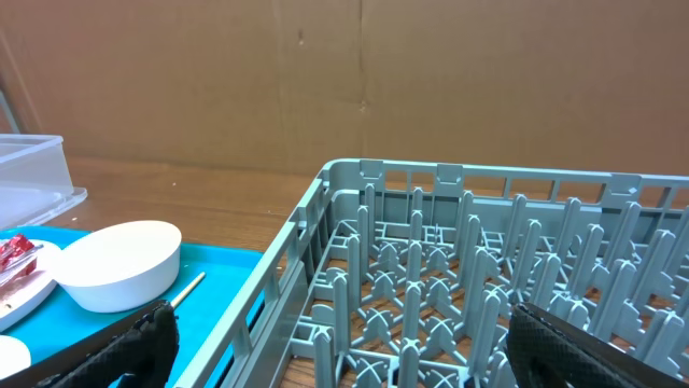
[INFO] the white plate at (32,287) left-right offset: Left 33.6 cm.
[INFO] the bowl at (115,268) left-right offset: Left 26.2 cm.
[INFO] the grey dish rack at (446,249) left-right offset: Right 12.2 cm.
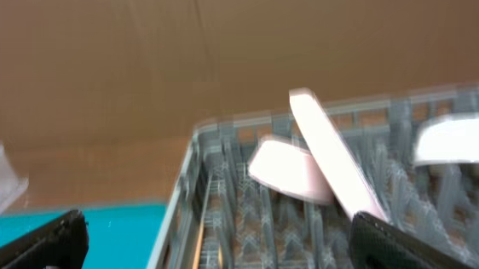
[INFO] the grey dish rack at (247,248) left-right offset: Right 3.7 cm.
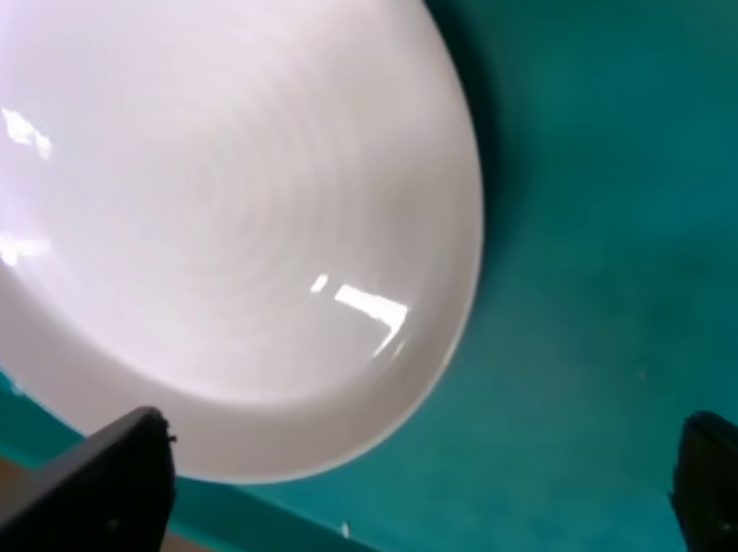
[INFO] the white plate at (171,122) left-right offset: Left 7.4 cm.
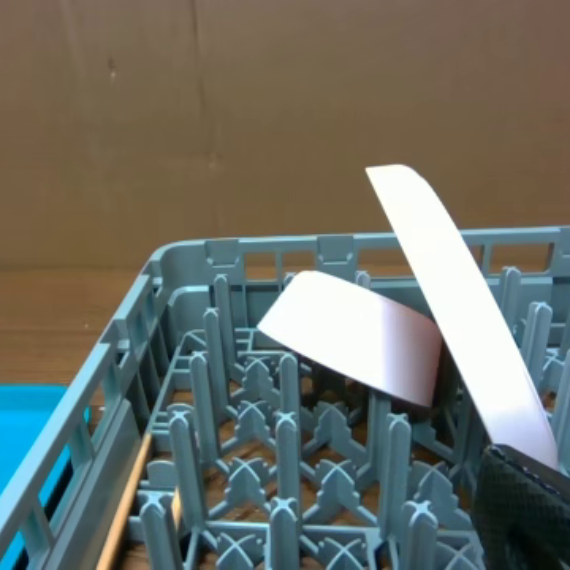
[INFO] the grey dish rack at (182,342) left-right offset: Left 4.3 cm.
